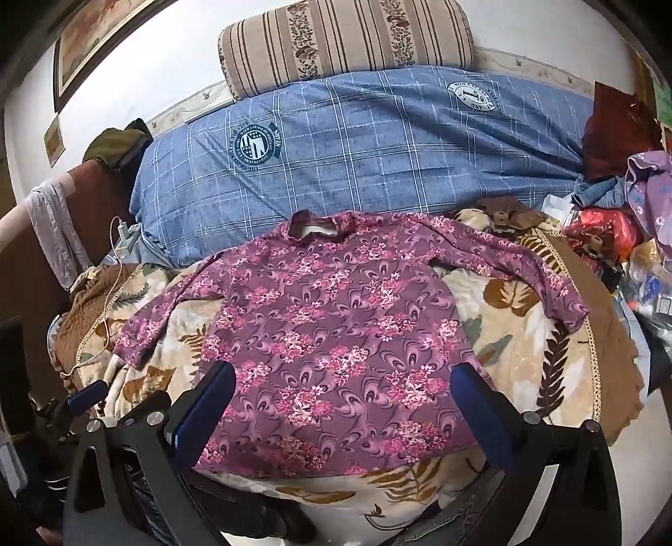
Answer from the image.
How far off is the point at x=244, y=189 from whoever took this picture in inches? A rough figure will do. Roughly 24 inches from the viewpoint.
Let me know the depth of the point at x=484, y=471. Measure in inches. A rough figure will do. Roughly 8 inches from the viewpoint.
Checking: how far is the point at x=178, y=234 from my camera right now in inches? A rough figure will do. Somewhere near 26 inches.
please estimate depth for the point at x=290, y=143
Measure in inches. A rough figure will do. Depth: 22 inches.
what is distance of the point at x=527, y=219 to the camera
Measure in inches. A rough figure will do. I'd estimate 17 inches.
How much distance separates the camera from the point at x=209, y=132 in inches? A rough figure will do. Close to 22 inches.
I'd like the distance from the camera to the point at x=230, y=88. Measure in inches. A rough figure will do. I'd say 22 inches.
